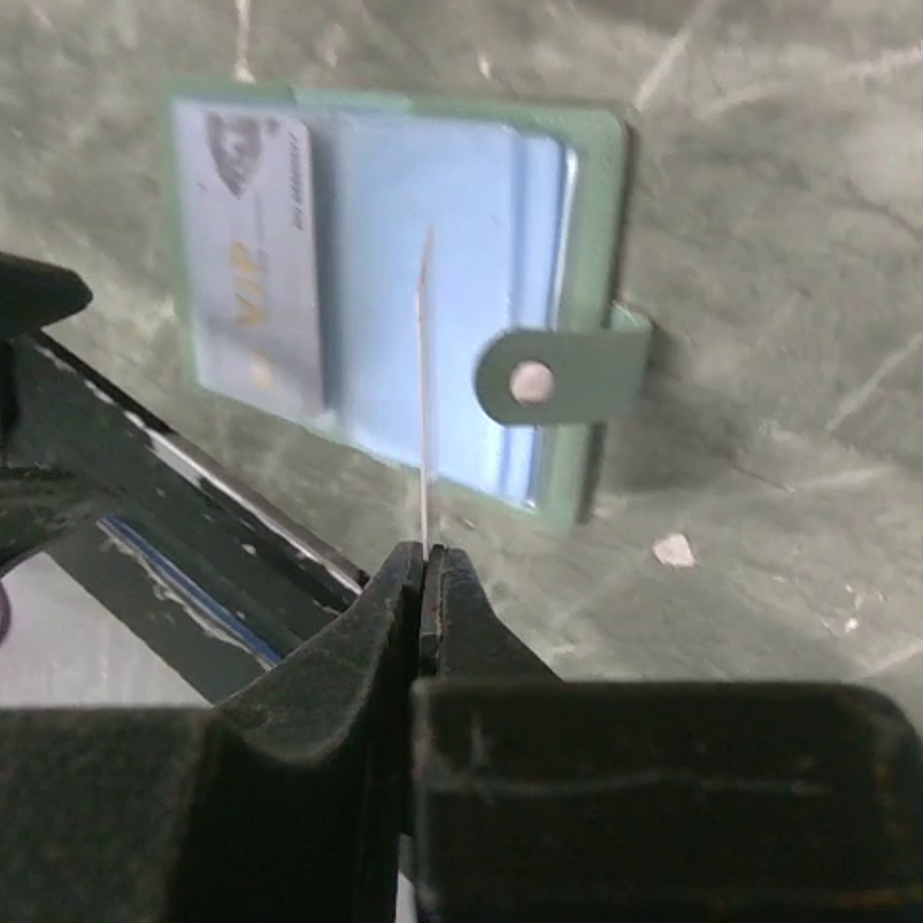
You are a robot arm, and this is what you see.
What's the spatial distance between the pale grey VIP card located at [243, 145] and the card holder located at [316, 174] in inches? Round it. Don't use digits.
One inch
Before I do anything, I need to know how wide the card holder is. [inches] Round it. Don't use digits.
Four inches
Tell me the distance from the camera to the pale grey VIP card. [inches] Round it. Don't use digits.
Nine inches
Camera distance of the card holder in inches? Round it. Don't use digits.
Nine inches
